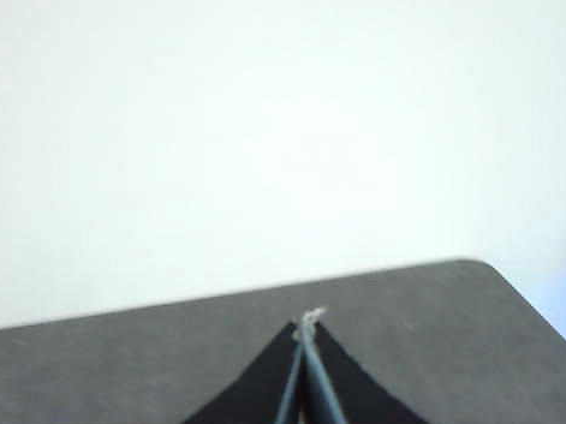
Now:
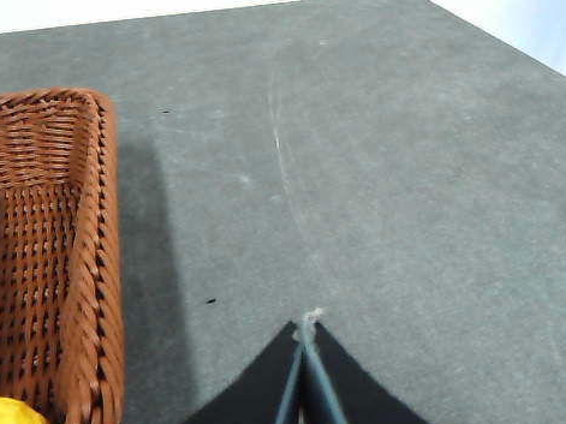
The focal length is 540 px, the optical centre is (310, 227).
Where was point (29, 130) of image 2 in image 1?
out of view
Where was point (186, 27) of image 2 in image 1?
[304, 303]
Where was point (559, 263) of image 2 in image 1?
out of view
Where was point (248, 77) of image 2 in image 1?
hidden
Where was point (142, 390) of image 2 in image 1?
out of view
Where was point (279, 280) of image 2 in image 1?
out of view
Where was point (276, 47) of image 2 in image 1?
[373, 333]
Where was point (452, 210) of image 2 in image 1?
out of view
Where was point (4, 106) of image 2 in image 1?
out of view
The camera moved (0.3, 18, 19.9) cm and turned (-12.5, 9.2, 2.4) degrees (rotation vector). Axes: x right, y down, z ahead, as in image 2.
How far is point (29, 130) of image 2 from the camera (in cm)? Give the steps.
Same point in image 1: out of view, so can't triangulate
Depth by eye ≈ 35.4 cm
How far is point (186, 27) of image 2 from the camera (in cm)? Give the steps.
Same point in image 1: (304, 303)
Lens distortion: small
With the camera's turn undone = (304, 303) rotated by (12.5, -9.2, -2.4) degrees = (217, 187)
Parallax in y = 187 - 27 = 160 px
Pixels from centre = 187 - 227 = -40 px
Depth = (focal length × move down - pixels from centre × move ahead) / parallax = (540 × 18 - (-40) × 19.9) / 160 = (9720 - (-796)) / 160 = 10516 / 160 = 65.7 cm
